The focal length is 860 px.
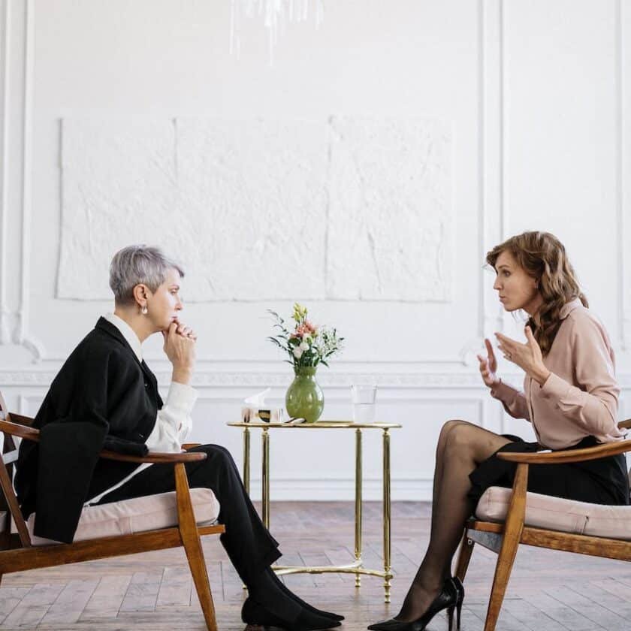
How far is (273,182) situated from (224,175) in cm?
31

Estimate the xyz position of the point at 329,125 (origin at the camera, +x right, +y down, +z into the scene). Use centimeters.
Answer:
(9, -123, 556)

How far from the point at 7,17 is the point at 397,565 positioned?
415cm

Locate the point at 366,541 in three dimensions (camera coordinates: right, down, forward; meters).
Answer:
(0.24, 1.07, 4.07)

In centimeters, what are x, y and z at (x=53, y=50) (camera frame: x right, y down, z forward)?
(-166, -168, 546)

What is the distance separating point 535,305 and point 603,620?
1016mm

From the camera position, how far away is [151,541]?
240 cm

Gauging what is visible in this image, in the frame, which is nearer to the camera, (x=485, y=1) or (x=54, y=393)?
(x=54, y=393)

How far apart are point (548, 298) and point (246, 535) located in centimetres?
119

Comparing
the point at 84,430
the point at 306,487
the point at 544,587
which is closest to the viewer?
the point at 84,430

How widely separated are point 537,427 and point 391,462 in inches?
112

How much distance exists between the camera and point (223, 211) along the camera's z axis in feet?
18.0

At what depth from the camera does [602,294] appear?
565 cm

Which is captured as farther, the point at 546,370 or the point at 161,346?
the point at 161,346

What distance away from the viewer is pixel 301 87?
5574 mm

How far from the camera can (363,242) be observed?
554cm

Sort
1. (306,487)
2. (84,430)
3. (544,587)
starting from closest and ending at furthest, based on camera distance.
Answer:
(84,430) < (544,587) < (306,487)

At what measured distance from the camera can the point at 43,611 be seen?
2.77 m

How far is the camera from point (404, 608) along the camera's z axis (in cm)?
257

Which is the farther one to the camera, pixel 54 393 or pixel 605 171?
pixel 605 171

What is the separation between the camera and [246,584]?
258 centimetres

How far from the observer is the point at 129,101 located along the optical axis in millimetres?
5496

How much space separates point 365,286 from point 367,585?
2598mm
